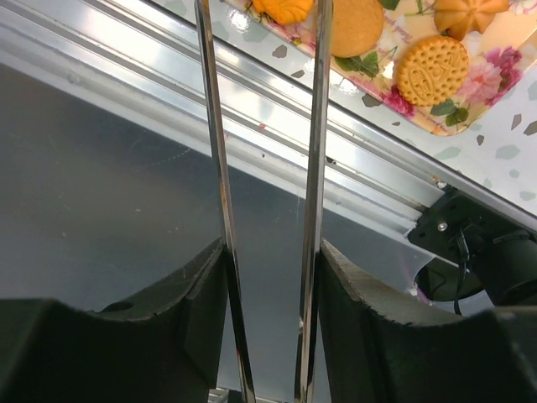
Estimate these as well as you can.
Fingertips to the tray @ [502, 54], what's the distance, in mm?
221
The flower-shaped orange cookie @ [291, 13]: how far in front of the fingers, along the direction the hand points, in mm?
137
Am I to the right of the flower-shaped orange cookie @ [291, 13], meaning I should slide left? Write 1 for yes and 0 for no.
0
